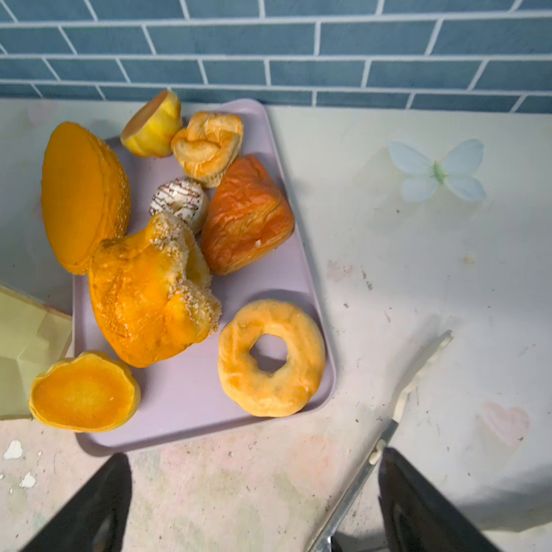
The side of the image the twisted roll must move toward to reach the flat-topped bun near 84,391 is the left.
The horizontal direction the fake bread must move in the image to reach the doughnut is right.
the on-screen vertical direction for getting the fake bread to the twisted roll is up
